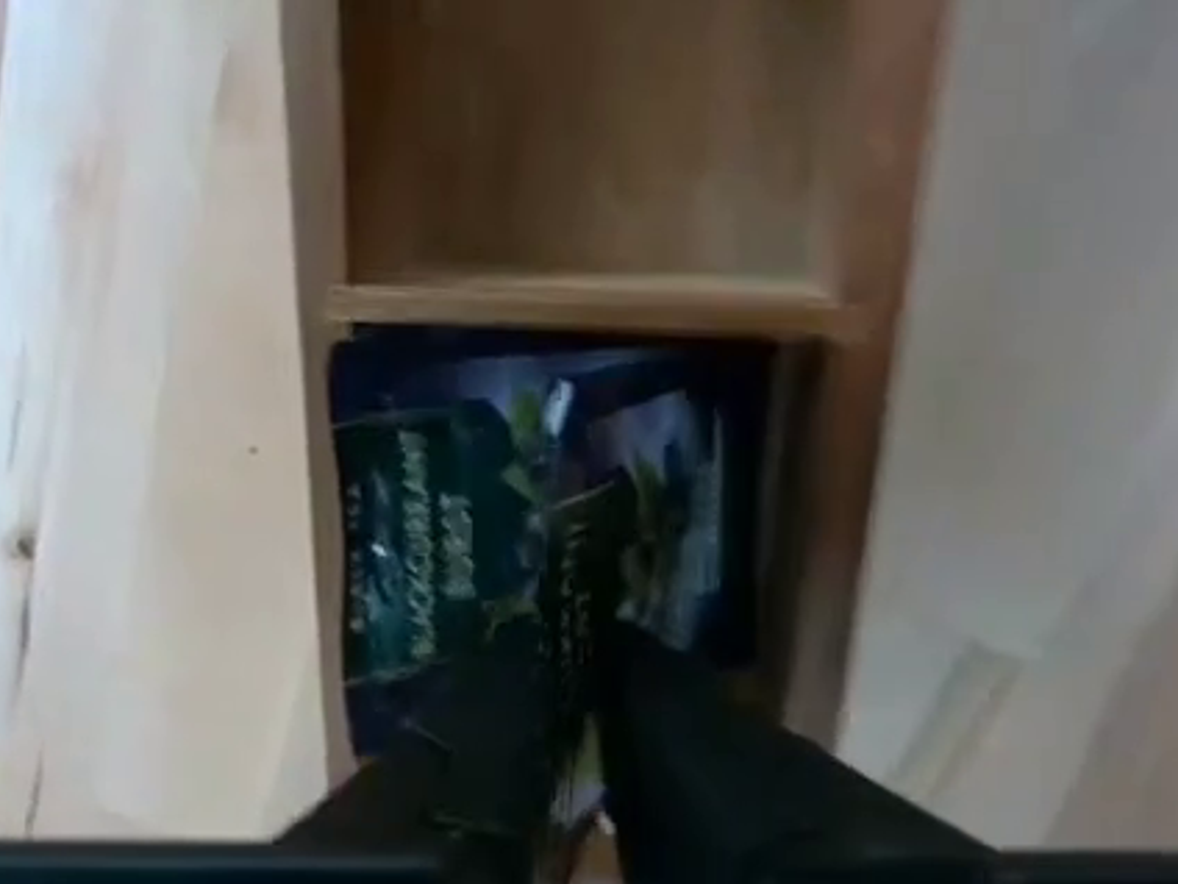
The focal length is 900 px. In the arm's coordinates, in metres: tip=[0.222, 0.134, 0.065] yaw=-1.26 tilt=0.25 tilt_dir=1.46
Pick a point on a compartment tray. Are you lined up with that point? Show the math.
Compartment tray: at (595, 168)
Where the gripper would land: (635, 522)
Gap right in the image: about -0.008 m
Gap up in the image: about 0.063 m
Image right, in the arm's axes = (cos(yaw), sin(yaw)) = (cos(-1.26), sin(-1.26)) = (0.306, -0.952)
Image up, in the arm's axes = (-sin(yaw), cos(yaw)) = (0.952, 0.306)
Move = gap right * image right + gap up * image up = -0.008 * (0.306, -0.952) + 0.063 * (0.952, 0.306) = (0.058, 0.027) m
Goal = tip + move = (0.222, 0.134) + (0.058, 0.027) = (0.280, 0.161) m
Distance to move = sqrt(0.058^2 + 0.027^2) = 0.064 m
Lined up (within 0.02 m)? 0.064 >= 0.02, so no
